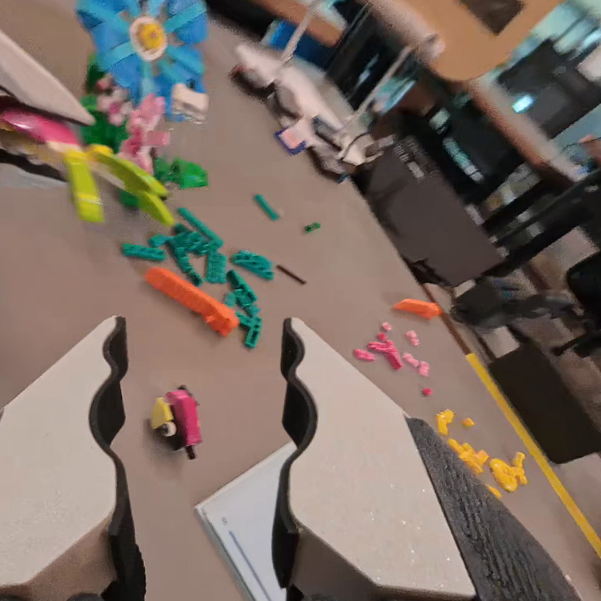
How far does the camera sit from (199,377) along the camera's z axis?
0.28 meters

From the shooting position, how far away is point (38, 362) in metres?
0.21

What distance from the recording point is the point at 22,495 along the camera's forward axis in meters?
0.06

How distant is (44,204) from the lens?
28.7cm

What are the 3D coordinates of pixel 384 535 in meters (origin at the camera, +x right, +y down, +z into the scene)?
(0.012, 0.037, 0.070)

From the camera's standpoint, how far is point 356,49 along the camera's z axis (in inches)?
37.06

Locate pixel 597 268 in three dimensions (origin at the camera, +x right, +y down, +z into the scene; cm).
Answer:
(124.5, -9.8, 235.9)

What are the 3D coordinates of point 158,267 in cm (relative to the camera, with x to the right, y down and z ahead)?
(-10.8, -2.3, 32.4)

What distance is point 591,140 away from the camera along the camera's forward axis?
1691 mm

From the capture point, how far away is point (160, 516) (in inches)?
8.11

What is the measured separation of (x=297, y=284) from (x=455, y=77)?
393 mm

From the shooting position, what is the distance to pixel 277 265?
1.398 feet

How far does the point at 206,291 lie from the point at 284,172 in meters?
0.27

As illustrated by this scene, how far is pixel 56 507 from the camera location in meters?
0.06
